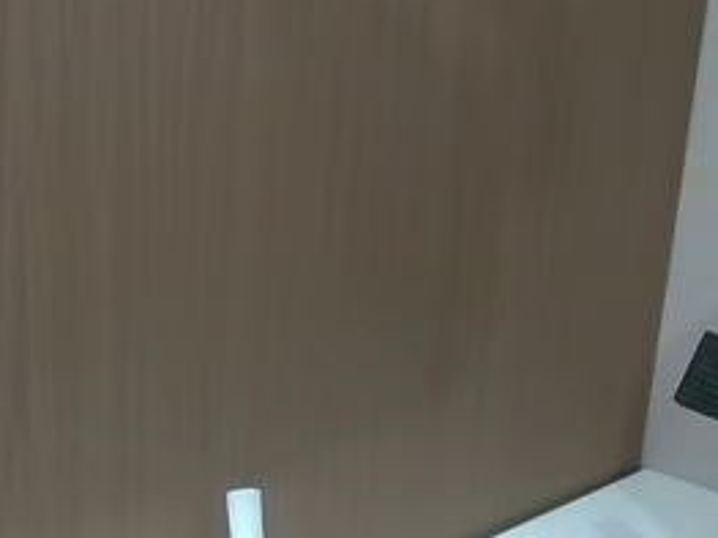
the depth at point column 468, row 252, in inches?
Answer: 25.5 in
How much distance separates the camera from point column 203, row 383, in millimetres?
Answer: 516 mm
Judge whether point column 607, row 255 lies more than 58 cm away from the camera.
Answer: yep
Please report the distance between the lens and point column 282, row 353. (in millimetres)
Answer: 551 mm
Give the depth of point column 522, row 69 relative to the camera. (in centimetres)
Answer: 64.8 cm
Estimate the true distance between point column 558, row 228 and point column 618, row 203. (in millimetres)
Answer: 74 mm
